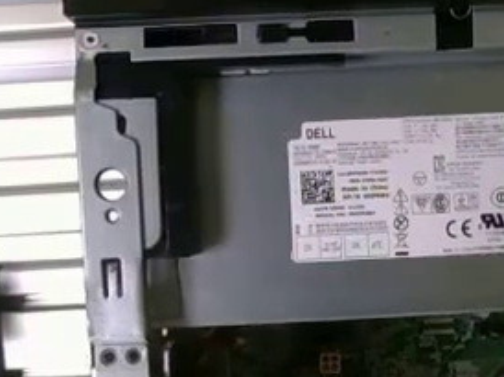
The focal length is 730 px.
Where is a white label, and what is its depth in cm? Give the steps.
Position in the image: (405, 184)
Edge pixels: (414, 116), (420, 256)
Span in the image = sqrt((420 - 414)^2 + (256 - 116)^2) = 140 px
Real span: about 4.3 cm
Depth = focal length * real span / span in the image = 730 * 4.3 / 140 = 22.4 cm
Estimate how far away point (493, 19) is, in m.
0.210
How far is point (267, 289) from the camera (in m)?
0.223
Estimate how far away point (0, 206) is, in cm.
37.6
